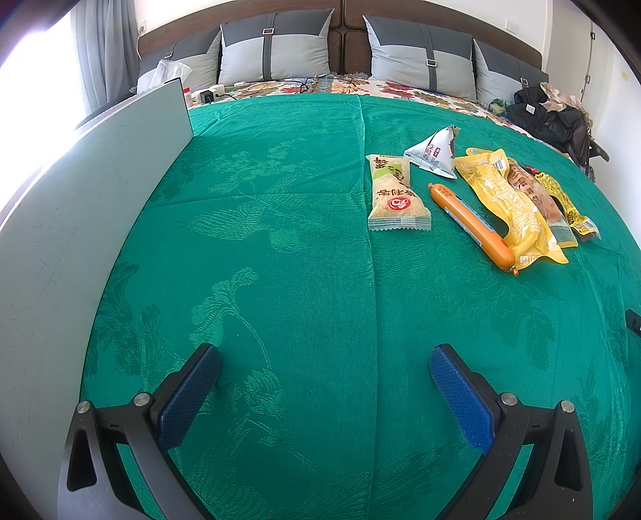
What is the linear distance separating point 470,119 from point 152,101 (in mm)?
540

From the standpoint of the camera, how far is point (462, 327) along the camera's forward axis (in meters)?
0.117

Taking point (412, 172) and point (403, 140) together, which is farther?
point (403, 140)

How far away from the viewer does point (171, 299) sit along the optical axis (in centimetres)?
12.8

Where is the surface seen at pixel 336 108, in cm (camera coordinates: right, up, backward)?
(2.0, 26.4, -32.5)

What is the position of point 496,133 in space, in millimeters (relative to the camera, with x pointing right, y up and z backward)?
(344, 281, -337)

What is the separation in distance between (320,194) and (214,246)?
0.287 feet

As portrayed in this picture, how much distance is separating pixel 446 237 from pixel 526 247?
6.3cm

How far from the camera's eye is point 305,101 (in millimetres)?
351

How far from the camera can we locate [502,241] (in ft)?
0.445

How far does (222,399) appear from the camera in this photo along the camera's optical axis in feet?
0.317

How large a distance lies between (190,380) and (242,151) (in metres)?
0.237

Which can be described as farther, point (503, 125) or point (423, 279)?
point (503, 125)

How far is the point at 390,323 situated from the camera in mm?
120

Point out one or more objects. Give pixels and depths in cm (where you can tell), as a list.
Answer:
- grey-white board [80, 223]
- orange sausage [473, 223]: 14.8 cm
- white triangular pack [434, 154]: 19.5 cm
- yellow bag [512, 204]: 15.3 cm
- green bedspread [280, 248]: 15.0 cm
- yellow-brown pack [565, 204]

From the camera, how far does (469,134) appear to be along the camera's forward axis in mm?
298

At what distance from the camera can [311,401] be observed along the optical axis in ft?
0.321

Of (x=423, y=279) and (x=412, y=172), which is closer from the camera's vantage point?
(x=423, y=279)
